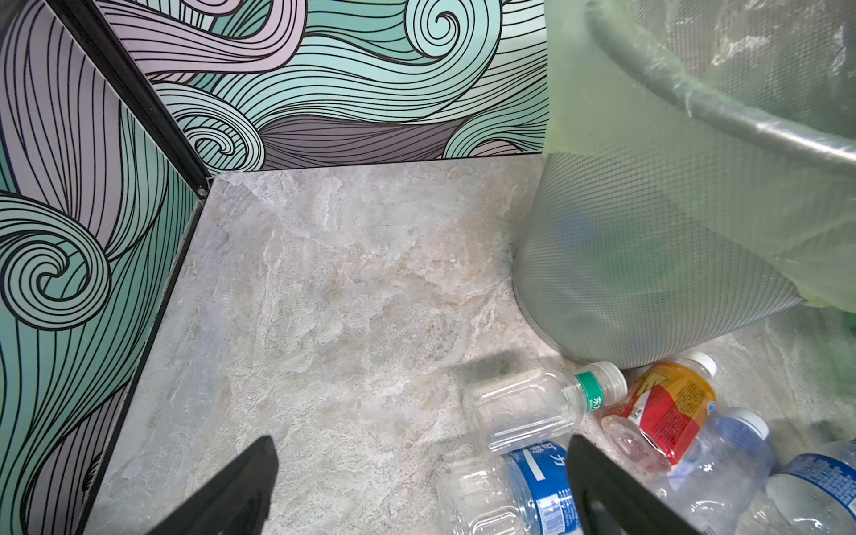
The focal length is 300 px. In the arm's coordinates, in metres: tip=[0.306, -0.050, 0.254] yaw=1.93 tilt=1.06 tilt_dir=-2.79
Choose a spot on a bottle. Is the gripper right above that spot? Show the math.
Bottle: at (530, 418)
Where the gripper would land: (422, 474)
Offset right in the image ≈ 0.110 m
Offset up in the image ≈ 0.042 m
Image right, in the arm's axes = (cos(yaw), sin(yaw)) = (cos(1.93), sin(1.93)) = (-0.352, 0.936)
Image up, in the arm's axes = (-sin(yaw), cos(yaw)) = (-0.936, -0.352)
Move = offset right * image right + offset up * image up = 0.110 * (-0.352, 0.936) + 0.042 * (-0.936, -0.352) = (-0.078, 0.088) m
Target = tip + move = (0.306, -0.050) + (-0.078, 0.088) = (0.228, 0.038) m
Distance to move = sqrt((-0.078)^2 + 0.088^2) = 0.118 m
Lined up (within 0.02 m)? 0.118 >= 0.02, so no
